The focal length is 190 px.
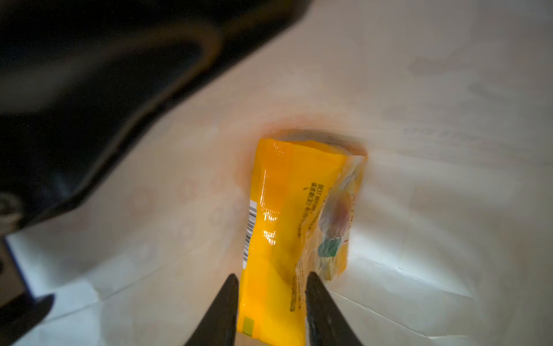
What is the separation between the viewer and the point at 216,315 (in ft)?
0.22

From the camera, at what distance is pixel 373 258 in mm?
233

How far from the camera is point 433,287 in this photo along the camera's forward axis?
206 millimetres

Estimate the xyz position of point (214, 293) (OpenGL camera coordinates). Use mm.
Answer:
(-55, -108, -183)

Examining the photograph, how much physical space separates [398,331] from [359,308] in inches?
1.53

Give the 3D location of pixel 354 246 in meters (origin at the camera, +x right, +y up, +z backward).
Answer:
(0.103, -0.087, -0.242)

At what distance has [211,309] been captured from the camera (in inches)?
2.73

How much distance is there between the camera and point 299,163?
110 mm

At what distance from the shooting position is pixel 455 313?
19.4 centimetres

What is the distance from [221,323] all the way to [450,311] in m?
0.25

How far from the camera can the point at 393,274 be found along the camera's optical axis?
0.728 ft

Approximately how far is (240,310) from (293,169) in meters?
0.08

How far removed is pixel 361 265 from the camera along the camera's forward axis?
0.774ft

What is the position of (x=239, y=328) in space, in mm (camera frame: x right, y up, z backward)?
(-18, -81, -106)

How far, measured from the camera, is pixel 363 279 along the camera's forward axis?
230 millimetres
